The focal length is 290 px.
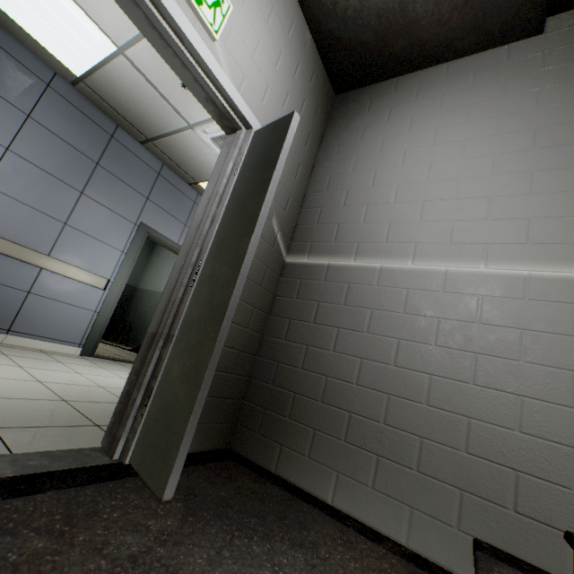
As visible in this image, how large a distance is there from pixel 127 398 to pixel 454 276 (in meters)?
2.02

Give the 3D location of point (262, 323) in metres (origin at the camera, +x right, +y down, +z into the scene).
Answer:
(-0.19, 0.29, 2.26)

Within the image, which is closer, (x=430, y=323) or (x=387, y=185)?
(x=430, y=323)

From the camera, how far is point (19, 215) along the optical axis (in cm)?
344

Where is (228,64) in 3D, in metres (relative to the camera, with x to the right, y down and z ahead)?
(-0.36, -1.35, 1.74)

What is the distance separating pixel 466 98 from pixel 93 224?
4585 mm

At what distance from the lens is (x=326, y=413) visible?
71.7 inches

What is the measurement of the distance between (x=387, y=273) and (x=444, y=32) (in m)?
1.93

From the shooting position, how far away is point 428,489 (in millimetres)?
1445

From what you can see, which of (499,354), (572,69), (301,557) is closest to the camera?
(301,557)

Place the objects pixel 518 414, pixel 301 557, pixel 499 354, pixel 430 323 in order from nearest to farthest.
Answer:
1. pixel 301 557
2. pixel 518 414
3. pixel 499 354
4. pixel 430 323

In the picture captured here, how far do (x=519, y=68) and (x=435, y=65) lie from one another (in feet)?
2.09

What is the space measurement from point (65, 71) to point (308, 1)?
126 inches

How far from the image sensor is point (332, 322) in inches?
80.0

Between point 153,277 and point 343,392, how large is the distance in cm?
775

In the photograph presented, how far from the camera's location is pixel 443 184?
2000mm

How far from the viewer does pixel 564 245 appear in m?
1.54

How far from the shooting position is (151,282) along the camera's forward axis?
27.1ft

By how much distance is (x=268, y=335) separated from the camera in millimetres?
2256

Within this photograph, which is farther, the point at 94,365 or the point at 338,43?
the point at 94,365

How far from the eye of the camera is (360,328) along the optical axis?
1915 millimetres

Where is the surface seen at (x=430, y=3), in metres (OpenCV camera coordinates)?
(1.02, -2.03, 2.05)
